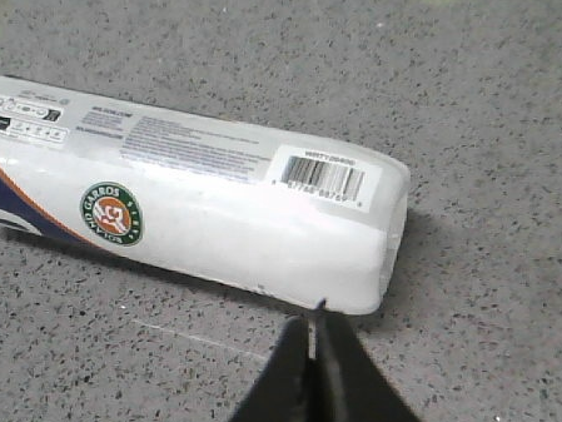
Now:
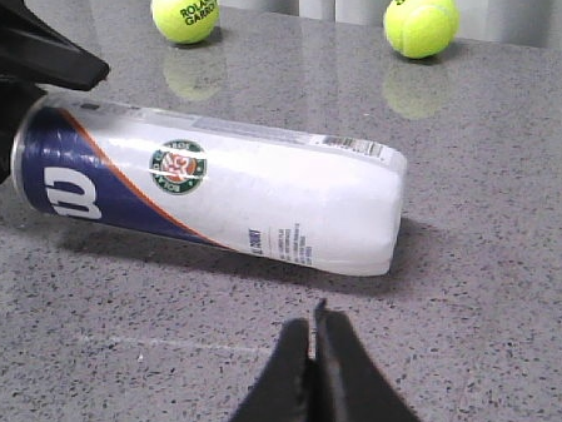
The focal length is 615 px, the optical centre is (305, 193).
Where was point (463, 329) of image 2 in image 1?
[492, 359]
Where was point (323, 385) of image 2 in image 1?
on the gripper
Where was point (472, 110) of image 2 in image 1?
[511, 18]
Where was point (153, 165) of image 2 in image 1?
moved
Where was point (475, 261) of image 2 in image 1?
[507, 257]
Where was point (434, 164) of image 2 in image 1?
[463, 105]
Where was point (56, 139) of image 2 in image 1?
moved
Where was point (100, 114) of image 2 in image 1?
moved
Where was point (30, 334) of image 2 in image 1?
out of view
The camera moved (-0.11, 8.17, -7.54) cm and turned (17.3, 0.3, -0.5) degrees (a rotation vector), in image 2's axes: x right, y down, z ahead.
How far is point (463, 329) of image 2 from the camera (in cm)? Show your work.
In image 1: (492, 359)
Lens distortion: small
Without the rotation = (492, 359) rotated by (-17.3, -0.3, 0.5) degrees = (513, 585)
Parallax in y = 585 - 329 = 256 px
Pixels from centre = 585 - 193 = 392 px
Depth = (focal length × move down - pixels from centre × move ahead) / parallax = (615 × 8.17 - 392 × (-7.54)) / 256 = (5024.55 - (-2955.68)) / 256 = 7980.23 / 256 = 31.2 cm
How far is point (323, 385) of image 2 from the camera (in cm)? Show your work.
In image 1: it moves with the camera, so can't triangulate
Depth ≈ 8.9 cm
